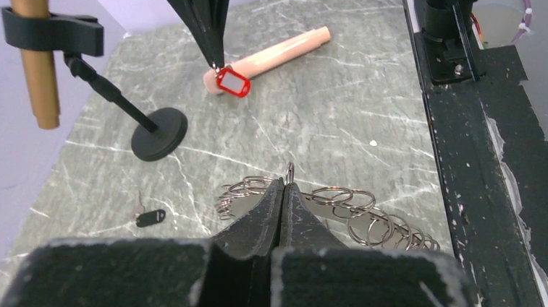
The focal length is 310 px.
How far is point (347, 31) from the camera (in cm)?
55.7
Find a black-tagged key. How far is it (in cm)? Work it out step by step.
Location: (151, 217)
Edge pixels: (136, 222), (165, 214)
Size in pixels = √((165 - 136)² + (222 - 214)²) = 30 px
Real size ≈ 4.8 cm
Distance = focal length · real size / size in pixels = 310 · 4.8 / 30 = 49.6 cm
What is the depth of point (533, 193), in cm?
32.6
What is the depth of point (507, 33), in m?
0.44
